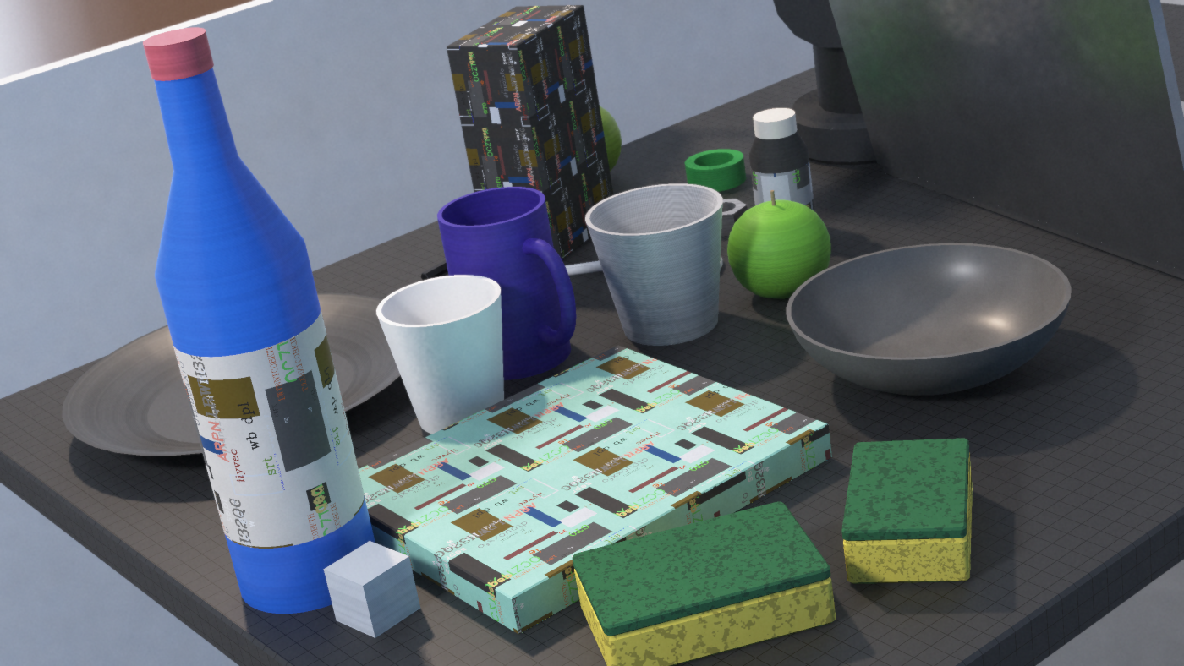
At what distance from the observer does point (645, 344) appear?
1.190 meters

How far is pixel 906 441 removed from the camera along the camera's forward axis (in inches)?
37.53

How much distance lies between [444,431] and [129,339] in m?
0.643

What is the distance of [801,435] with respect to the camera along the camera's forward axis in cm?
99.6

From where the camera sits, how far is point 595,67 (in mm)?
1881

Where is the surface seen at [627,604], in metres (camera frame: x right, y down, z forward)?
(0.017, 0.127, 0.851)

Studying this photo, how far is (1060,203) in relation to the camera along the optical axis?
4.019ft

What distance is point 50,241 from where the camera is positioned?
5.096 feet

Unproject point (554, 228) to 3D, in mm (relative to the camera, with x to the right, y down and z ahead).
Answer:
(-28, -77, 1335)

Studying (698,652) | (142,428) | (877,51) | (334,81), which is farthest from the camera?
(334,81)

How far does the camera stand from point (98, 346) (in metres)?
1.604

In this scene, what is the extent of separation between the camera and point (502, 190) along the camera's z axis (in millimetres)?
1190

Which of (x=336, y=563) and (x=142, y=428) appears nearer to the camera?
(x=336, y=563)

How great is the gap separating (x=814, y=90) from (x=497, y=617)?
2.418ft

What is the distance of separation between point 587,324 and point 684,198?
10.9 cm

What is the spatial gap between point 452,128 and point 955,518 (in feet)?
3.298

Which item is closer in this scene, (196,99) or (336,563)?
(196,99)
